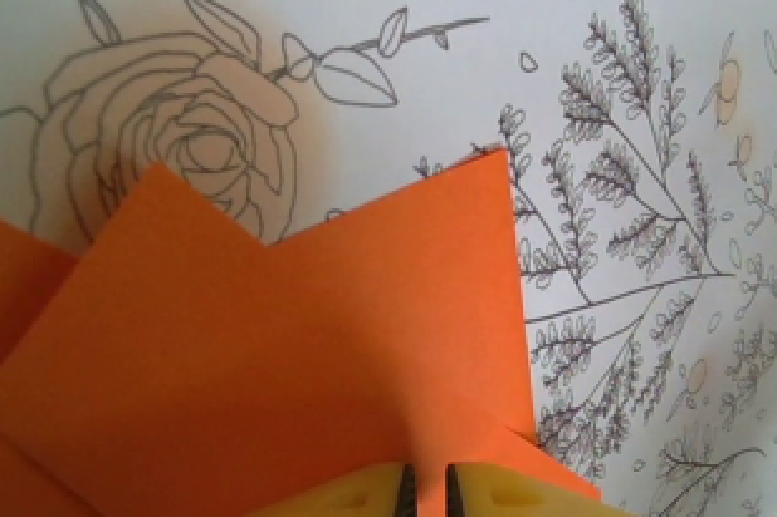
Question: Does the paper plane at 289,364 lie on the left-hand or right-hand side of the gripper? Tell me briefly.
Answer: My answer: left.

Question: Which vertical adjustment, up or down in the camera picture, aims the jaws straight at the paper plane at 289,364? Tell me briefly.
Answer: I'd say up.

